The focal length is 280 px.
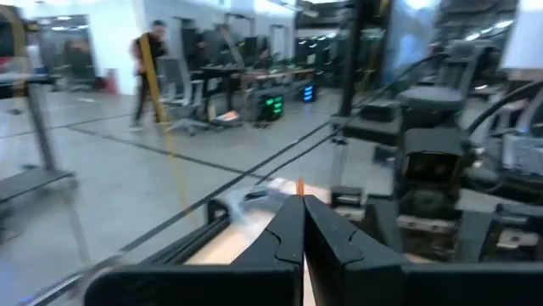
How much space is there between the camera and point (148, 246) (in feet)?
5.693

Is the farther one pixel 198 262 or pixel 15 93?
pixel 15 93

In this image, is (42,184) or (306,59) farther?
(306,59)

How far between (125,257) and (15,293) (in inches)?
19.51

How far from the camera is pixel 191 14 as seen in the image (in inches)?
193.07

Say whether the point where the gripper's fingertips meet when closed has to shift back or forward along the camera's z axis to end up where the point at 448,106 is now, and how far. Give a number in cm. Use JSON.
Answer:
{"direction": "forward", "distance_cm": 17.1}

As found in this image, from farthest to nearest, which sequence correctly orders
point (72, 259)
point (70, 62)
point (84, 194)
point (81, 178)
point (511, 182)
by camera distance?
point (70, 62)
point (81, 178)
point (84, 194)
point (72, 259)
point (511, 182)

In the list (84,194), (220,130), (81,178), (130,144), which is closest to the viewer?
(84,194)

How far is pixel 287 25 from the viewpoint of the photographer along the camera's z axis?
5.124 meters

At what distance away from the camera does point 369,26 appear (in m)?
0.912

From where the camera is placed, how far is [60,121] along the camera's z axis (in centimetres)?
437.4

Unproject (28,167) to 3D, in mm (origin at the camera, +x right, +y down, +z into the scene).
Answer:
(-2252, 105, 2494)

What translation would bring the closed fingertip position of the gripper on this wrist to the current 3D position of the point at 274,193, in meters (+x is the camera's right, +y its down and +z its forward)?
(-0.008, 0.069, 0.532)

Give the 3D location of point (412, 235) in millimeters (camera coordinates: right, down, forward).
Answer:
(136, 78, 267)

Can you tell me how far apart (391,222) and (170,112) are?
4.509 metres

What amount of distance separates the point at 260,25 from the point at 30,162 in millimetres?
4139

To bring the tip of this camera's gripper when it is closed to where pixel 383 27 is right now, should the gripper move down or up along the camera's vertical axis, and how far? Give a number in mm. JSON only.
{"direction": "up", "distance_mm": 372}

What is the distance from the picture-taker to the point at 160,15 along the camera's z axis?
4822mm

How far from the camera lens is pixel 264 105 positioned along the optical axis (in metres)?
4.458

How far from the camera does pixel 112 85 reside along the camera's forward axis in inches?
214.13

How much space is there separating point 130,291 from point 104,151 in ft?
12.386

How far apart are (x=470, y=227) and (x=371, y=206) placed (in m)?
0.083

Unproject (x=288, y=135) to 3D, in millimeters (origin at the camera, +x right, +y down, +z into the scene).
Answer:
(224, -295, 4073)

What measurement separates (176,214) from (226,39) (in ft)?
9.637

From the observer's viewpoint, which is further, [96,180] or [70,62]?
[70,62]

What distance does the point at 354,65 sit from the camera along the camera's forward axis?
0.953 meters

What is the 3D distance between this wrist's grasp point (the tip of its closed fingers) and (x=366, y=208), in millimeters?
173
